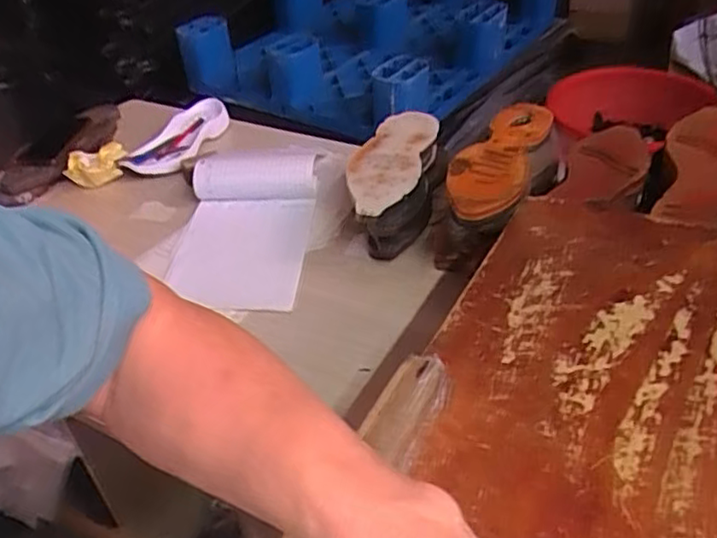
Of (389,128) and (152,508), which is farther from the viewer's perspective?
(152,508)

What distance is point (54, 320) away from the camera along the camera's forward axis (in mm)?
298

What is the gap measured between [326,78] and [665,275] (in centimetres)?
120.5

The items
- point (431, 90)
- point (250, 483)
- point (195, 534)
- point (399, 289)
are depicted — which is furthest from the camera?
point (431, 90)

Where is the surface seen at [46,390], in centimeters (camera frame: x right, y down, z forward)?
(-14.3, 5.6, 29.9)

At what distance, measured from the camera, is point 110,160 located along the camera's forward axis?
1.157m

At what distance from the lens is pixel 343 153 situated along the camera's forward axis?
1164mm

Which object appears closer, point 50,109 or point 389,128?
point 389,128

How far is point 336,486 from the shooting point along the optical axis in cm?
27.1

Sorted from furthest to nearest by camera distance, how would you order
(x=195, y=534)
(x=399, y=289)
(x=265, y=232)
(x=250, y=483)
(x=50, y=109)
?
1. (x=50, y=109)
2. (x=195, y=534)
3. (x=265, y=232)
4. (x=399, y=289)
5. (x=250, y=483)

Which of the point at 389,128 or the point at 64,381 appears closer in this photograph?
the point at 64,381

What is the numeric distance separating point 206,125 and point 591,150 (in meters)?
0.741

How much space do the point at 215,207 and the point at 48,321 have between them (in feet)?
2.628

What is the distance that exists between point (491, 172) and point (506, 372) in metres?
0.402

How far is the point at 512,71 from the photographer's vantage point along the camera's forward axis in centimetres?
171.9

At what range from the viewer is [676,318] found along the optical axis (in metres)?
0.534

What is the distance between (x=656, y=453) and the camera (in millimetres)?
444

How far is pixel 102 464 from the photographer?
1.248 metres

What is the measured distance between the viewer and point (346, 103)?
4.756ft

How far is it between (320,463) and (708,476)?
29.3 cm

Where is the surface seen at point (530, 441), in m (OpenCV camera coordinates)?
(0.121, 0.122, 0.460)

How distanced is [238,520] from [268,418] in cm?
98.3

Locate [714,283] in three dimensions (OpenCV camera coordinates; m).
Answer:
(0.305, 0.013, 0.559)
